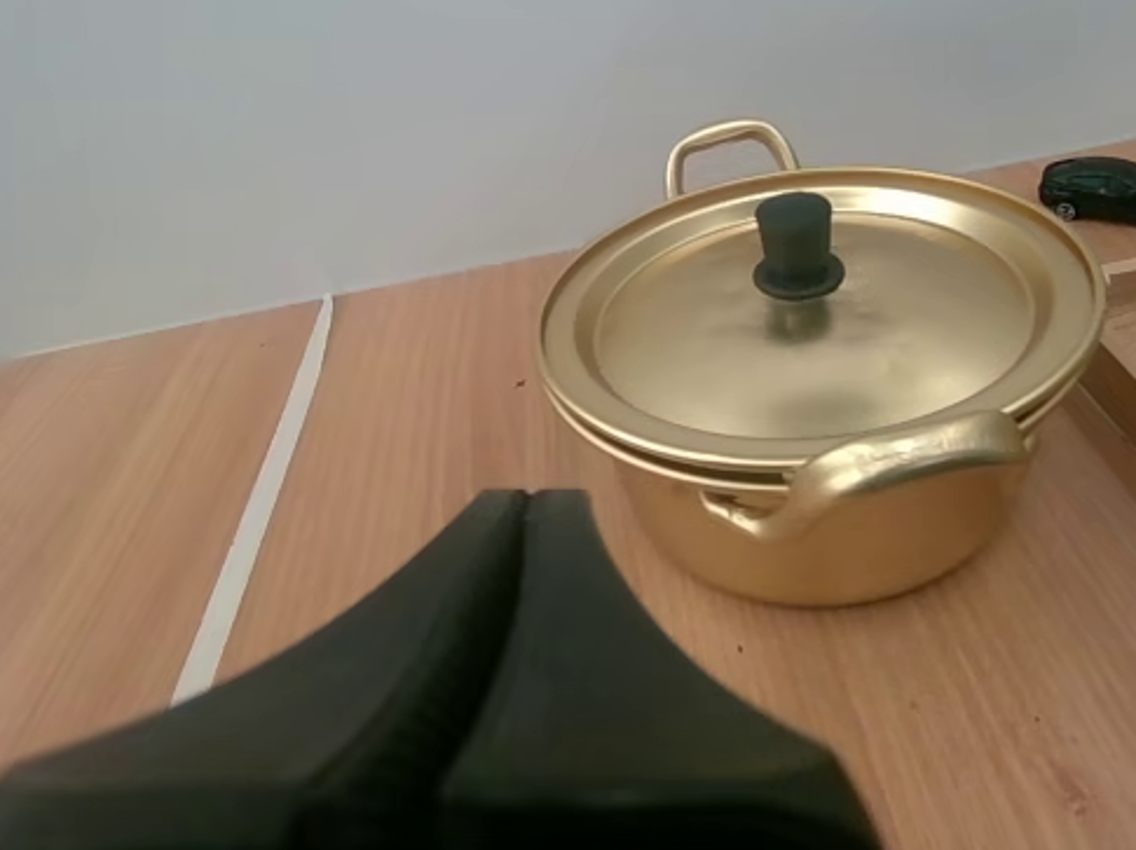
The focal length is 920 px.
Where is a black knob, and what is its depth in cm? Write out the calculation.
Location: (799, 244)
Endpoints: (798, 193), (798, 300)
Size in the image = 300 − 193 = 107 px
Real size ≈ 3.2 cm
Distance = focal length × real size / size in the image = 920 × 3.2 / 107 = 27.5 cm
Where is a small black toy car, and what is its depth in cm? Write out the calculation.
Location: (1125, 188)
Endpoints: (1116, 224), (1126, 159)
Size in the image = √((1126 − 1116)² + (224 − 159)²) = 66 px
Real size ≈ 3.0 cm
Distance = focal length × real size / size in the image = 920 × 3.0 / 66 = 41.8 cm
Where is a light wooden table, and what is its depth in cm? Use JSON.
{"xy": [76, 490], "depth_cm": 39.0}
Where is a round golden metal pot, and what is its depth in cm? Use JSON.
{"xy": [849, 446], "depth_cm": 19.5}
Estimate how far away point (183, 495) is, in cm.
37.3
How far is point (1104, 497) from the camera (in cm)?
28.7
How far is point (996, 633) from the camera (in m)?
0.253
